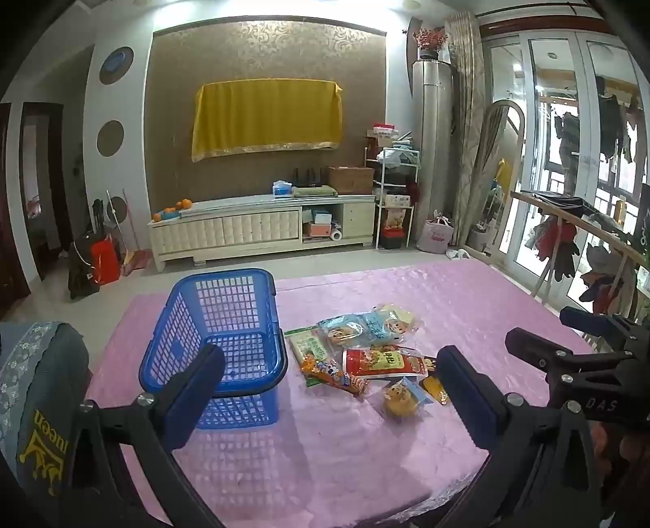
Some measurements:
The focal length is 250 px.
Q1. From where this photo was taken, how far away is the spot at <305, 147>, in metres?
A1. about 1.74 m

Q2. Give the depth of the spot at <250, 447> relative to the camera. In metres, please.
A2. about 0.25 m

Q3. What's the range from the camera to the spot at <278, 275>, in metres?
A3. about 1.54 m

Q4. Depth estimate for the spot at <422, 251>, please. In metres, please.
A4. about 1.98 m

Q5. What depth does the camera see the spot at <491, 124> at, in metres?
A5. about 1.60 m

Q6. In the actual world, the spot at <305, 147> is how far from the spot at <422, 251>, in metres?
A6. about 1.26 m

